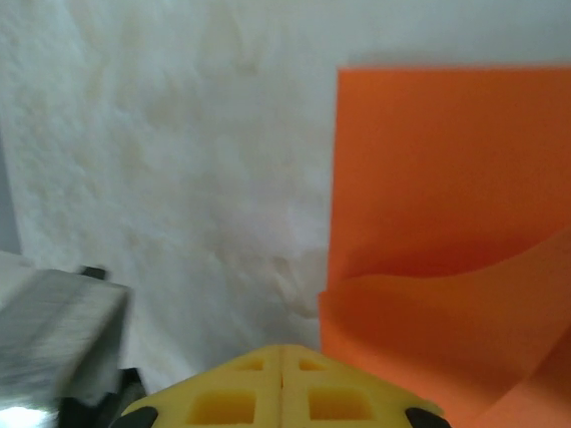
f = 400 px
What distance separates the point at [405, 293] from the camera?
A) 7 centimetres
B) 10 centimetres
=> B
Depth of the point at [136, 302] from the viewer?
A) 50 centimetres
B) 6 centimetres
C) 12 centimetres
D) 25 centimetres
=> D
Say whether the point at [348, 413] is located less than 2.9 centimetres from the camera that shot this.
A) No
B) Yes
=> A
